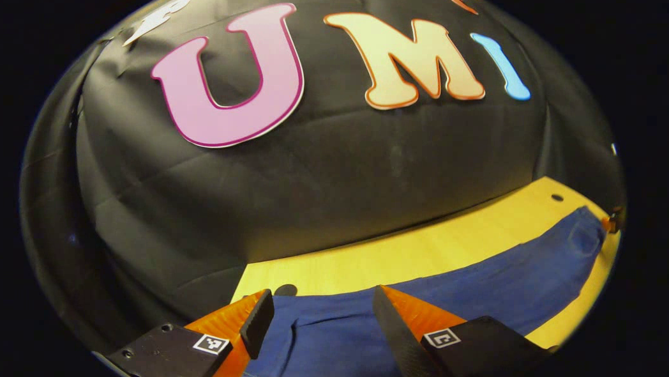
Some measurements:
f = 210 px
Query: How far is pixel 378,254 from me, looking through this camera? Round it.
Result: Estimated at 46 centimeters.
Query: How far is the blue jeans at 454,295 from me, looking through this camera? Round it.
Result: Estimated at 26 centimeters.
Query: How far is pixel 292,280 from me, looking through this camera? Round it.
Result: Estimated at 42 centimeters.
Query: How far is pixel 292,349 from me, looking through this camera? Round it.
Result: Estimated at 22 centimeters.
Query: How far is pixel 481,188 from me, looking through this camera? Round it.
Result: Estimated at 51 centimeters.
Query: How far is pixel 186,292 from me, looking through this camera? Round it.
Result: Estimated at 42 centimeters.
Query: Depth estimate for pixel 248,282, please. Round it.
Result: I'd say 44 centimeters.
Query: How far into the scene is pixel 215,327, counting from the camera? Round it.
Result: Around 7 centimeters.
